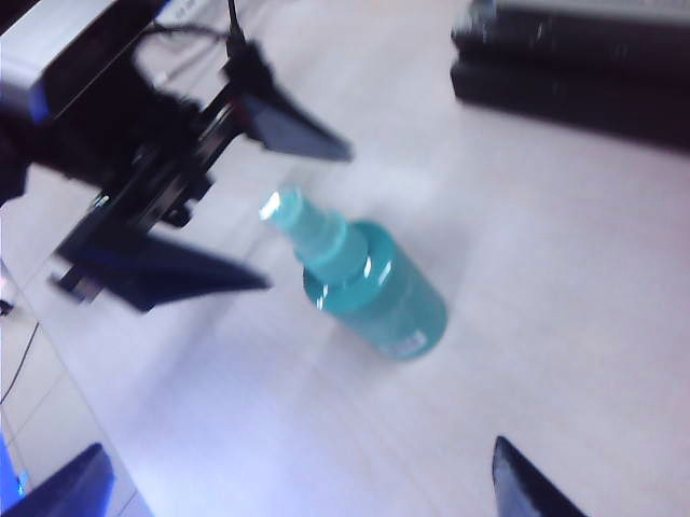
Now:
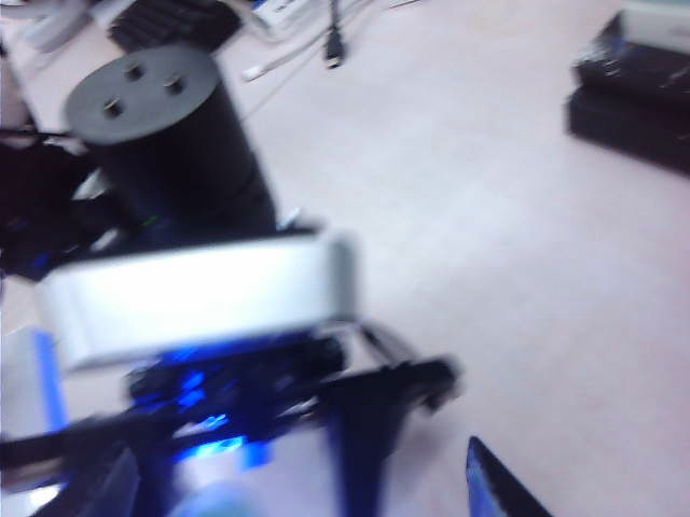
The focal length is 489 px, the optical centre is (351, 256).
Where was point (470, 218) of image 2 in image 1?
[379, 193]
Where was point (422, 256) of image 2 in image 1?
hidden
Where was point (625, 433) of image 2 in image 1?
[533, 372]
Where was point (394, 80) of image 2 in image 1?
[297, 70]
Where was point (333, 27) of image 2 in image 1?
[234, 27]
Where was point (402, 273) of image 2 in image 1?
hidden
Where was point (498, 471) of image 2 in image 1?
on the gripper
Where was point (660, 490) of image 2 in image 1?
[568, 420]
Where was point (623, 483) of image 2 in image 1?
[535, 418]
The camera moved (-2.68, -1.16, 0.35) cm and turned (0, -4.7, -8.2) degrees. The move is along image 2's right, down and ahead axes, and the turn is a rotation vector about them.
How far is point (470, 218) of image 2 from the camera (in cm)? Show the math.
Same point in image 1: (379, 193)
Lens distortion: small
With the camera's turn undone = (379, 193) rotated by (0, 4.7, 8.2) degrees = (428, 200)
Shift in x = 428 - 470 = -42 px
Pixels from centre = 428 - 351 = 77 px
Depth = (focal length * move right - pixels from centre * move ahead) / shift = (489 * (-2.68) - 77 * 0.35) / (-42) = (-1310.52 - 26.95) / (-42) = -1337.47 / (-42) = 31.8 cm
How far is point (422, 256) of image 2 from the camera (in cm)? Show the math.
Same point in image 1: hidden, so can't triangulate
Depth ~ 32.2 cm
